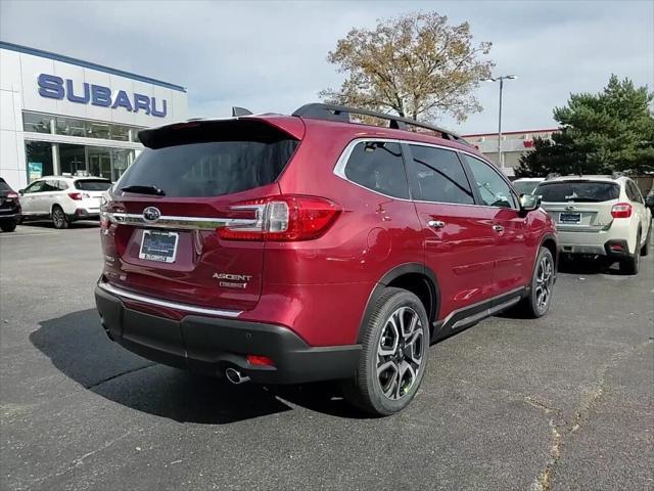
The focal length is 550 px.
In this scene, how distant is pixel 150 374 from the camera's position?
4156mm

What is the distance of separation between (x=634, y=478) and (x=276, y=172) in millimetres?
2357

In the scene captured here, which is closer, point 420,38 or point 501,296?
point 501,296

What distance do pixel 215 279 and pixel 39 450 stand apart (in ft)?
4.58

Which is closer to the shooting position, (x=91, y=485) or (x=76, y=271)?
(x=91, y=485)

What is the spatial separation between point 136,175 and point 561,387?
3263 mm

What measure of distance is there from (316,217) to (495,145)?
7086cm

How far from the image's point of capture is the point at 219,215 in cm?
288

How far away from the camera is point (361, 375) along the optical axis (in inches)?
124

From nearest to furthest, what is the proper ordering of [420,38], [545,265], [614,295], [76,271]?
1. [545,265]
2. [614,295]
3. [76,271]
4. [420,38]

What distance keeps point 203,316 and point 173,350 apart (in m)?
0.32

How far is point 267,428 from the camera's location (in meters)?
3.29

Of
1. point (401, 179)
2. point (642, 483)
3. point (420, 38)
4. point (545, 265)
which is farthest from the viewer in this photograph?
point (420, 38)

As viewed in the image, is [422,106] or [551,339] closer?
[551,339]

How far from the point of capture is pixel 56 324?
18.0 feet

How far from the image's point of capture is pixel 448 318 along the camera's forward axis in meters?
3.98

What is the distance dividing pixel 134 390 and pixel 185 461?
115cm

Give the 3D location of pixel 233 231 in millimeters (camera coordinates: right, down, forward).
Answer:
(-483, -71, 2840)

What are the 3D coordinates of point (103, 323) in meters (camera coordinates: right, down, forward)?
(-1.46, 0.51, 3.59)

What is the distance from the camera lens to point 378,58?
116 feet

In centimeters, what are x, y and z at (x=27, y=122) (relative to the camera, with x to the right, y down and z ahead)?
(-1166, -479, 2138)

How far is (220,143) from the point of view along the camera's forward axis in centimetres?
316

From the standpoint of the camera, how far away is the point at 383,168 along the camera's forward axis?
3461mm
